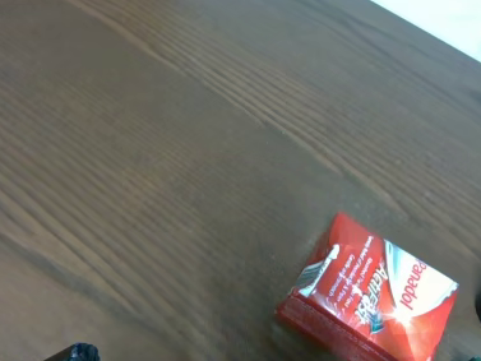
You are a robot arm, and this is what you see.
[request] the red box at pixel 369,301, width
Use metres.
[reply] approx. 0.080m
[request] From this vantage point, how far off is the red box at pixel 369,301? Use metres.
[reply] approx. 0.219m
